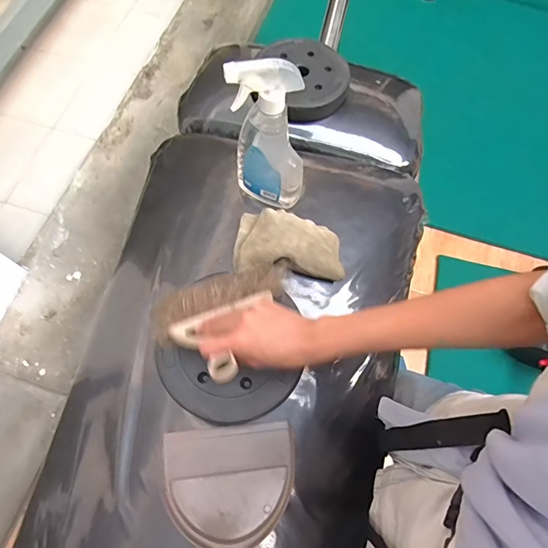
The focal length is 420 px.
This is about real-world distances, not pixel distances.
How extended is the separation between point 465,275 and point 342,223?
33.99 inches

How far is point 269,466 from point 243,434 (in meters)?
0.05

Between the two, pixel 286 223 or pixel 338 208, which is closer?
pixel 286 223

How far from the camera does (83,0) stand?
6.640 ft

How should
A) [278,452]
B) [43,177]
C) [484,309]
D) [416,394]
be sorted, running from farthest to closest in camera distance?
[43,177] → [416,394] → [278,452] → [484,309]

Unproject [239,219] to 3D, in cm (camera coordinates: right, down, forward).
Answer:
(-5.1, -8.2, 62.3)

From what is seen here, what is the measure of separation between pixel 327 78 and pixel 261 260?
369 mm

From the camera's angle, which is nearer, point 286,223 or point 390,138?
point 286,223

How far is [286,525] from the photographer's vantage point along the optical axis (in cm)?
50.5

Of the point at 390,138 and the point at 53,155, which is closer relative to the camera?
the point at 390,138

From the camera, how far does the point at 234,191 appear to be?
63.7cm

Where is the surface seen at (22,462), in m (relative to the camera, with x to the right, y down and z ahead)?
(-0.654, 0.490, 1.079)

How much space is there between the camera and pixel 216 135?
739mm

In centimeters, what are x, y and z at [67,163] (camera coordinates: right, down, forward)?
(-85.5, -45.9, 172.3)

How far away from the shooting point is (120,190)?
134.5 centimetres

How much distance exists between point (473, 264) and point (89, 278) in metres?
1.18

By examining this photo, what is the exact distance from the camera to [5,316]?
119.2 centimetres

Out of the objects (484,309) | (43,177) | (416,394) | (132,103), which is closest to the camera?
(484,309)

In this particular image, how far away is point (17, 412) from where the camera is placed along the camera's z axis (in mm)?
1135

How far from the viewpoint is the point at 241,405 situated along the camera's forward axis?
0.51m

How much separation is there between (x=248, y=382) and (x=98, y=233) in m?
0.97

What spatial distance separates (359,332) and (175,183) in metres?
0.40

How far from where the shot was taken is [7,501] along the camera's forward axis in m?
1.04
